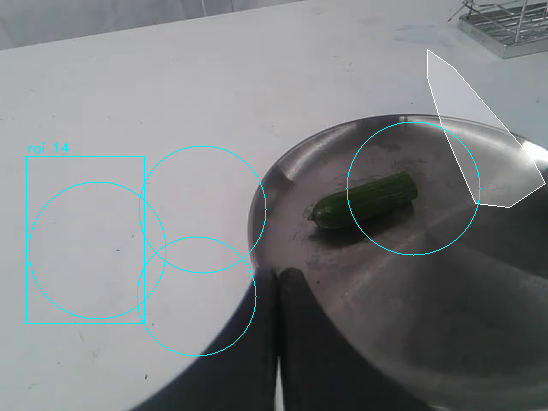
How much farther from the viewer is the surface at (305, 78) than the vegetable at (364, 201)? About 0.194 m
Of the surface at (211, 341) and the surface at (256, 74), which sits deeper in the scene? The surface at (256, 74)
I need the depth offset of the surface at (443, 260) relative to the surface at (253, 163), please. About -0.095 m
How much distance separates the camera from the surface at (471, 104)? About 0.430 m
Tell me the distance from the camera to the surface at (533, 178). About 0.330 m
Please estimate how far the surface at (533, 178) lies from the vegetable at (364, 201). About 0.138 m
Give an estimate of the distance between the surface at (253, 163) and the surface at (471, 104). About 0.232 m
